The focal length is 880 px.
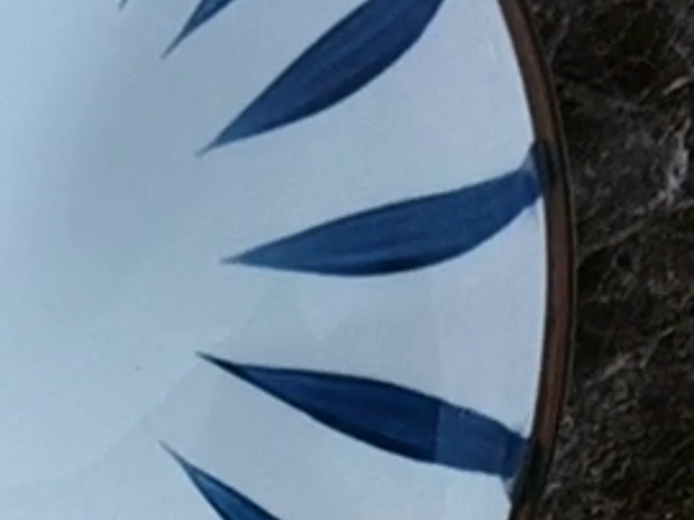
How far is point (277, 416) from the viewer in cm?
12.4

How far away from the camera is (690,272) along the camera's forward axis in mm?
114

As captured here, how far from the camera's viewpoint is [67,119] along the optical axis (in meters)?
0.139

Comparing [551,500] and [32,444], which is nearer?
[551,500]

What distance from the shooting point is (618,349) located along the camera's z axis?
119mm

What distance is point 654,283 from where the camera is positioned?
0.117m

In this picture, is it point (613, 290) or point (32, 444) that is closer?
point (613, 290)

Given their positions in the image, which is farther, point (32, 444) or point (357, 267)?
point (32, 444)

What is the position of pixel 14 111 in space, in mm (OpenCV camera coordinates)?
(-58, -26, 144)

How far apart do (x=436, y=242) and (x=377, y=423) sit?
2.5cm

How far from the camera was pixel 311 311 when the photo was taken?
122mm

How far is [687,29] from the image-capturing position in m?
0.112

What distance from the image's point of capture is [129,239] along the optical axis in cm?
13.5

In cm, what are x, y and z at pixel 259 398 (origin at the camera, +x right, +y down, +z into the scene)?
(-1.2, 2.0, 12.5)

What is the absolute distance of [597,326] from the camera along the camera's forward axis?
120 millimetres

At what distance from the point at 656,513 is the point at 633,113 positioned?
5.5 cm

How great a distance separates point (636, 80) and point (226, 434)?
0.253 feet

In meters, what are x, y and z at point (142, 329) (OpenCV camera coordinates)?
(-0.032, 0.011, 0.135)

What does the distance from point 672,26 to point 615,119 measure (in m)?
0.015

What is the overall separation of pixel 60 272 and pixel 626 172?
0.091m
